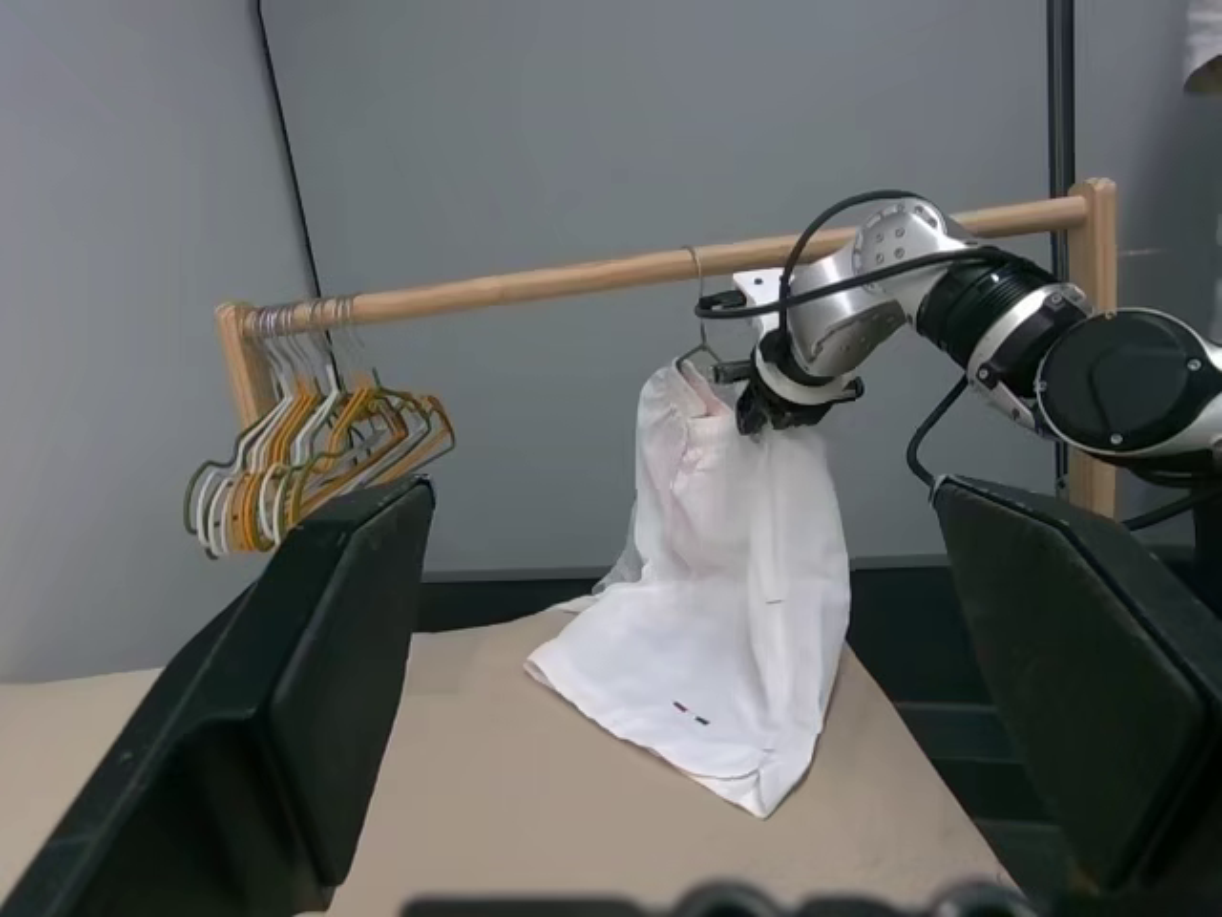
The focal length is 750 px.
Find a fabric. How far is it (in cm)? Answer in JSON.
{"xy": [701, 654], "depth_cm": 59.3}
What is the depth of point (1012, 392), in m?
0.372
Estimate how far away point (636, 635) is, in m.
0.638
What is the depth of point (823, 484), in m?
0.558
